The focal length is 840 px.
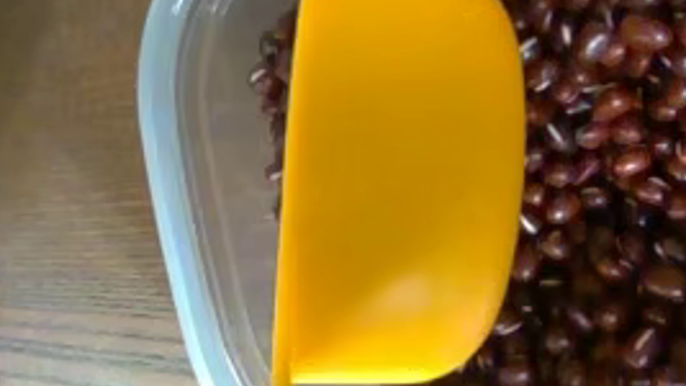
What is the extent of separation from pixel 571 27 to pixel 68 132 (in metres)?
0.185

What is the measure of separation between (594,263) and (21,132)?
0.209m

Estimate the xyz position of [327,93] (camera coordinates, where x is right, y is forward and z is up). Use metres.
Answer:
(-0.002, 0.101, 0.012)

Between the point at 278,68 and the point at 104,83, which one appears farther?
the point at 104,83

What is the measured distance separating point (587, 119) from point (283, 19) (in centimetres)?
5.7

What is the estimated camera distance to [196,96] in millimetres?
153

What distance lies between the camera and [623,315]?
0.489ft

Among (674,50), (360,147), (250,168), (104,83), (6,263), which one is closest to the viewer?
(360,147)

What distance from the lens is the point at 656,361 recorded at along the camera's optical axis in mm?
147

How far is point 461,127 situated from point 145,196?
0.570 ft

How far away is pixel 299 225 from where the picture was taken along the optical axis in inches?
3.88

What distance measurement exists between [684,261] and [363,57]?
75 mm

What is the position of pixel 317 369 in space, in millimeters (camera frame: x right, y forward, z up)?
(-3, 102, -21)

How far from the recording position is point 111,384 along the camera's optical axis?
0.940ft

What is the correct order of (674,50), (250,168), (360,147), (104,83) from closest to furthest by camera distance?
1. (360,147)
2. (674,50)
3. (250,168)
4. (104,83)

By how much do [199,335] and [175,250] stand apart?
0.017m

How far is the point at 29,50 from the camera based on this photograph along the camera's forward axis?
0.275 m

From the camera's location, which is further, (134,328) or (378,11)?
(134,328)

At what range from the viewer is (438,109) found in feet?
0.343

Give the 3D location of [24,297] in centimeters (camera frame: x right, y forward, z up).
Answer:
(-11.7, 30.1, -3.8)

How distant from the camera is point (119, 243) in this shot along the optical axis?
27.1 centimetres

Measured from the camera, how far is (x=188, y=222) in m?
0.155
